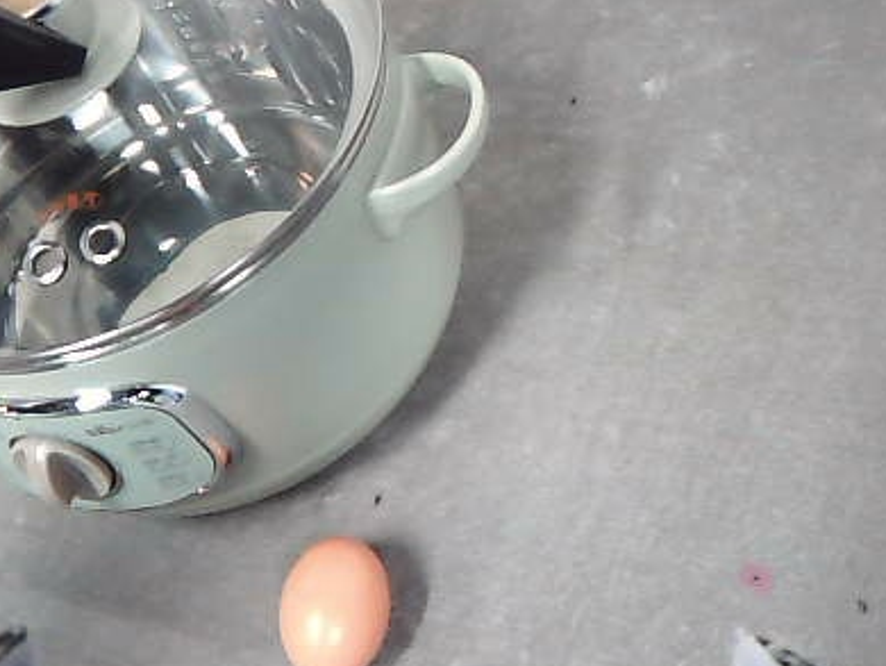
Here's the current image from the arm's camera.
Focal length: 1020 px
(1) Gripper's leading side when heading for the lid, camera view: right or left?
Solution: Left
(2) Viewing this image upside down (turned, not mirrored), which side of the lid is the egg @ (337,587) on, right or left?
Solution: Left
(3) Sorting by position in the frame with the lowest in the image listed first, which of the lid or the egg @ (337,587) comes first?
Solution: The egg
